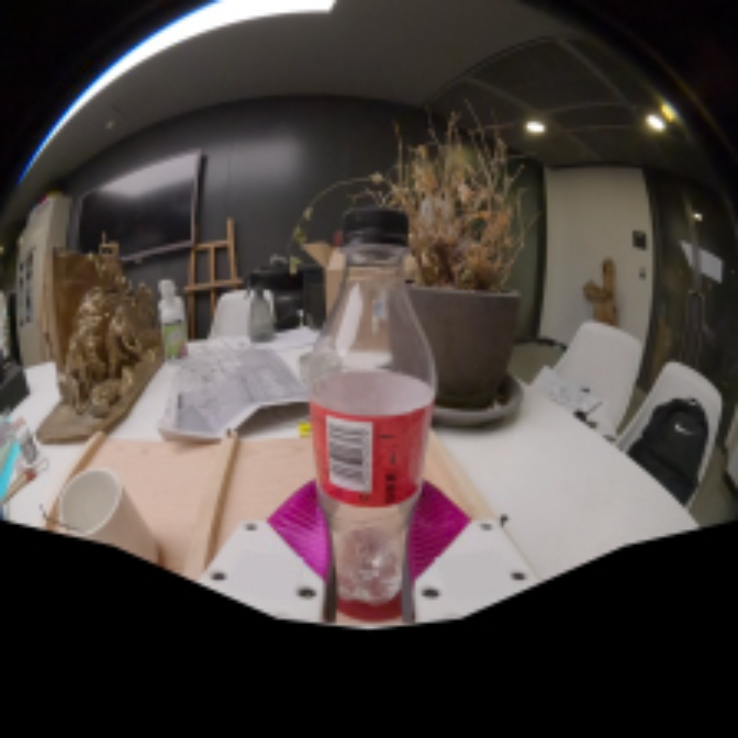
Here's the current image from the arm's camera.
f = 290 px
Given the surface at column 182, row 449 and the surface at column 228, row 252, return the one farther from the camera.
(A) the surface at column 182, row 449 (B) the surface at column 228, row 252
B
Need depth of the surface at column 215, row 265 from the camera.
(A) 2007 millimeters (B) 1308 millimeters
A
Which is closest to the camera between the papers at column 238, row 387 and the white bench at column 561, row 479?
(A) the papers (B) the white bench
B
